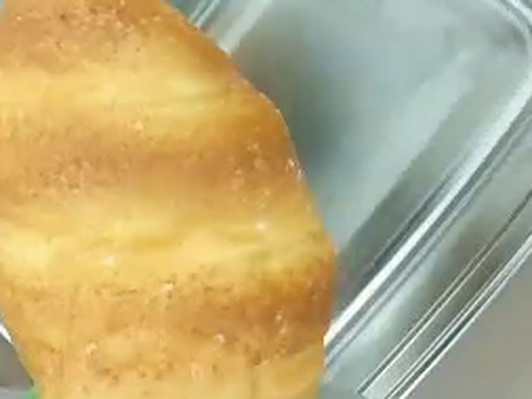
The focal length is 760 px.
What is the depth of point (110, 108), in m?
0.10
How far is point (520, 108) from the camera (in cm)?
22.9
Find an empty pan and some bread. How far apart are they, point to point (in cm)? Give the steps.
Empty pan: pixel (446, 57), depth: about 23.6 cm
Bread: pixel (146, 276), depth: about 9.4 cm
Gap in the image plane: about 10.0 cm
Depth gap = 23.6 - 9.4 = 14.2 cm
Distance = sqrt(gap in the image plane^2 + depth gap^2) = sqrt(10.0^2 + 14.2^2) = 17.4 cm
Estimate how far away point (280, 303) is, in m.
0.10
